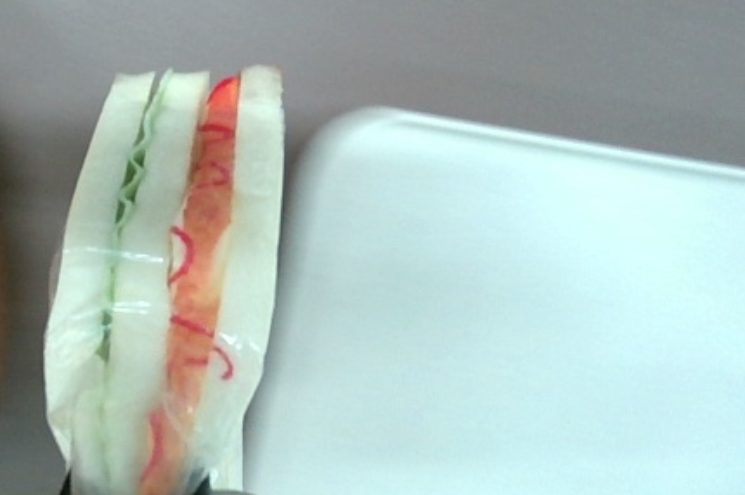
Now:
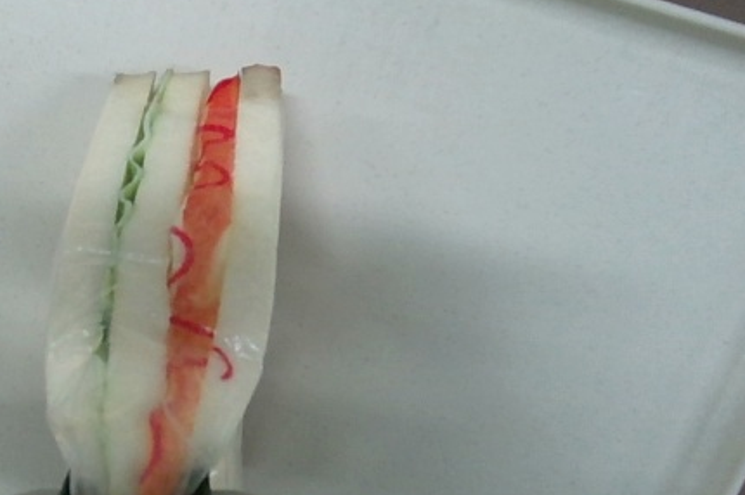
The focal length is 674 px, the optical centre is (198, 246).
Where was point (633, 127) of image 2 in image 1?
out of view
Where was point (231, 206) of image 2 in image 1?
moved
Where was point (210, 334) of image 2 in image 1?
moved
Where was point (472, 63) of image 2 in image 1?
out of view
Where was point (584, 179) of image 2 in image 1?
out of view
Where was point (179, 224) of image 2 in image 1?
moved
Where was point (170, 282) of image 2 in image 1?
moved
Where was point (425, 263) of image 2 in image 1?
out of view
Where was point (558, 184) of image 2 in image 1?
out of view
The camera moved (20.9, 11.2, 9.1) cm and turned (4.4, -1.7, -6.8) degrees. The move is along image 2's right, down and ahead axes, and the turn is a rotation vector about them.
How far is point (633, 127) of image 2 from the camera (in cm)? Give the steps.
Match in image 1: out of view, so can't triangulate
Depth ≈ 20.7 cm
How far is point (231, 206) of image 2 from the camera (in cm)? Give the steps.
Match in image 1: it moved, so can't triangulate
Depth ≈ 15.1 cm
